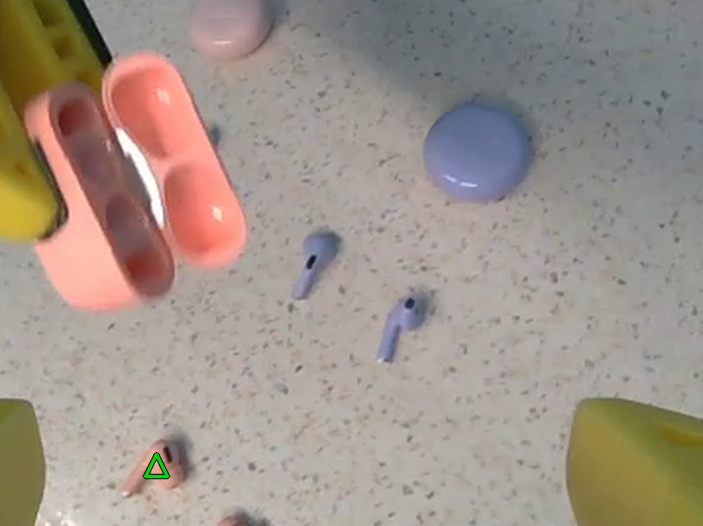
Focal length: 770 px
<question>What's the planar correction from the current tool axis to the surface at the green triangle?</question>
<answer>For the TCP to aim directly at the surface at the green triangle, the required in-plane correction is 0.064 meters to the left and 0.210 meters down.</answer>
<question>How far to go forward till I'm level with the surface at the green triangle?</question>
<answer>Only counting the approach direction, the surface at the green triangle is forward of the fingertip plane by 0.180 meters.</answer>
